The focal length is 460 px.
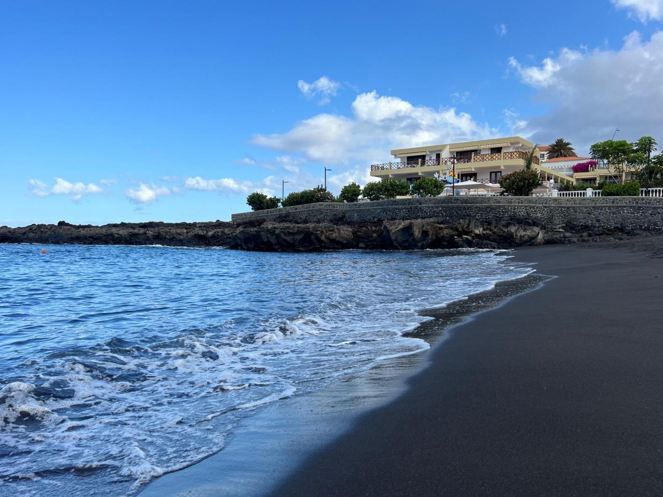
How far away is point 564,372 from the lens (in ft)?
15.8

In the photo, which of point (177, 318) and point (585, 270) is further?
point (585, 270)

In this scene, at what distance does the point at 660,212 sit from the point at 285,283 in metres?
28.1

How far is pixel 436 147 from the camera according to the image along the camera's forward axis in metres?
56.1

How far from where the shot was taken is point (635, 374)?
4.52m

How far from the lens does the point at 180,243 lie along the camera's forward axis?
180 ft

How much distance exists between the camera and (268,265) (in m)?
25.5

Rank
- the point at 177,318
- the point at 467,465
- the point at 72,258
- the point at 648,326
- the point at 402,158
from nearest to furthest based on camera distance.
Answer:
the point at 467,465
the point at 648,326
the point at 177,318
the point at 72,258
the point at 402,158

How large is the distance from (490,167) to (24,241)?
6599 cm

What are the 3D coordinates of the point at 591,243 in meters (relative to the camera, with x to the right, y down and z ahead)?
(16.93, -0.29, 29.97)

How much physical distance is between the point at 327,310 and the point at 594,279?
790 centimetres

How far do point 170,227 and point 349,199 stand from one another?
29847 millimetres

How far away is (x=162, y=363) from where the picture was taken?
21.2 feet

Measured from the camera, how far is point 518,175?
39487mm

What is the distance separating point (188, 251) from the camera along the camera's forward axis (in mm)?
43835

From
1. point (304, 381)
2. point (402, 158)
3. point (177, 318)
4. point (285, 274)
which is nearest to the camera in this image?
point (304, 381)

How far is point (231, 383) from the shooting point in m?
5.50

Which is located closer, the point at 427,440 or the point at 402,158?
the point at 427,440

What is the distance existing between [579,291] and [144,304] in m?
10.9

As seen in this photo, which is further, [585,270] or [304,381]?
[585,270]

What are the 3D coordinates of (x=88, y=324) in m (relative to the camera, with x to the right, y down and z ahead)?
(-5.01, 1.58, 9.31)

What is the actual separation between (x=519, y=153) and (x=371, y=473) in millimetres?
51346

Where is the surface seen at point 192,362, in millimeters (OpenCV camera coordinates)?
(-1986, 1635, 6472)
